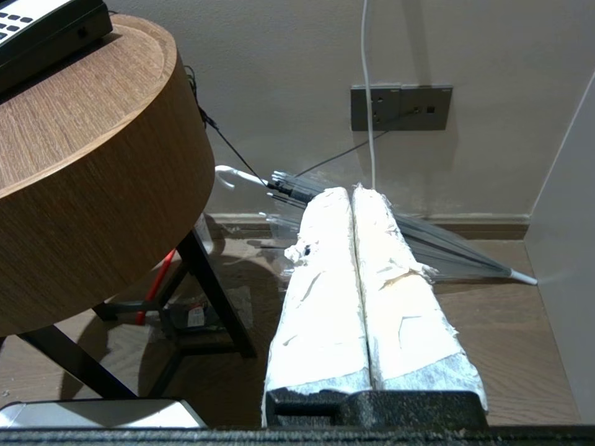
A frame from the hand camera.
Distance of pixel [455, 44] from the lens?
a) 62.5cm b) 89.6cm
-> a) 62.5cm
Give me the depth of pixel [123, 187].
a) 77.9cm b) 26.4cm c) 54.3cm d) 37.9cm
-> d) 37.9cm
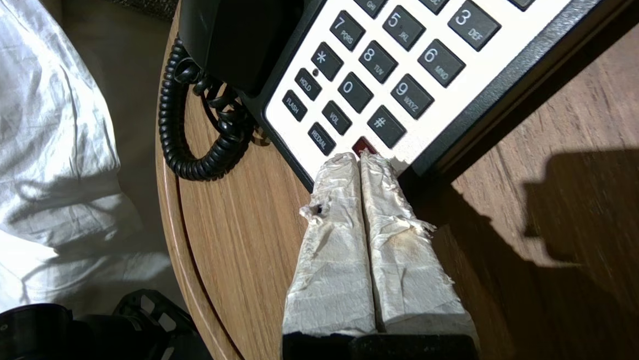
Distance of pixel [49, 270] from the lens?
a) 9.1cm b) 27.1cm c) 15.7cm d) 46.8cm
-> d) 46.8cm
Give me the depth of pixel [146, 115].
a) 47.4cm b) 23.8cm c) 94.4cm d) 188.1cm
-> a) 47.4cm
